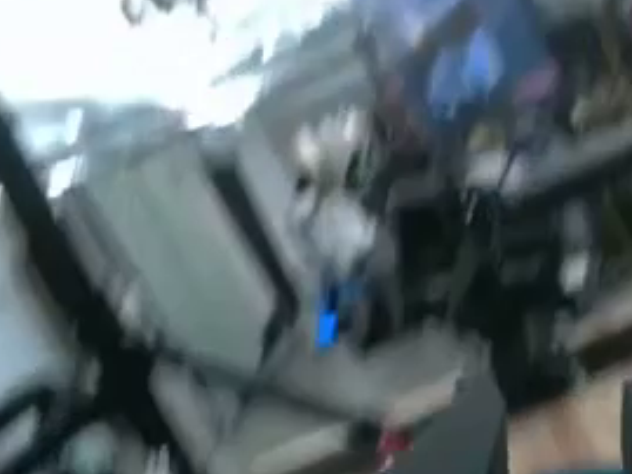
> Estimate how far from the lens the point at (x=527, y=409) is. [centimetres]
Approximately 74.9 centimetres.
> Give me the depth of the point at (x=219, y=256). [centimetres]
Roughly 421.9 centimetres.
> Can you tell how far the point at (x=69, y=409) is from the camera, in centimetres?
Somewhere near 97.4 centimetres.
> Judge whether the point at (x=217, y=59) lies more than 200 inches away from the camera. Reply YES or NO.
NO.
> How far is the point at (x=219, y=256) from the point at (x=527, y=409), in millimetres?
About 3540 millimetres apart.
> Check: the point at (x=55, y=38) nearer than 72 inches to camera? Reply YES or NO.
NO.
